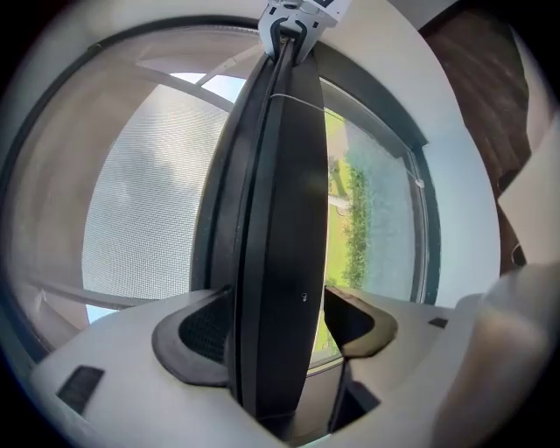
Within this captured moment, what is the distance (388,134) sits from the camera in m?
0.473

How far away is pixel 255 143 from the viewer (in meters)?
0.101

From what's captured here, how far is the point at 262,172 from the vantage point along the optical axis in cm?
9.8

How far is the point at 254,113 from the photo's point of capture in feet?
0.351

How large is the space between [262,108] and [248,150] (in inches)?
2.21

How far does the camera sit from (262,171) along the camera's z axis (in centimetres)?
9.8

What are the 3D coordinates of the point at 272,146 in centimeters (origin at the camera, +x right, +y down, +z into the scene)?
(-0.7, -6.5, 10.0)

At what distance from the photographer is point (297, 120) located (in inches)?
4.37

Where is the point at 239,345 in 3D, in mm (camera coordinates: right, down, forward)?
(-32, 92, 77)

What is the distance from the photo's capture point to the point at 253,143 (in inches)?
3.99

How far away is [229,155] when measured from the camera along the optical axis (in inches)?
3.95

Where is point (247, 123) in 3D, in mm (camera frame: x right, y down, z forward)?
(-32, -96, 106)

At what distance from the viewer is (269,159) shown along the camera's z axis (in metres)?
0.098
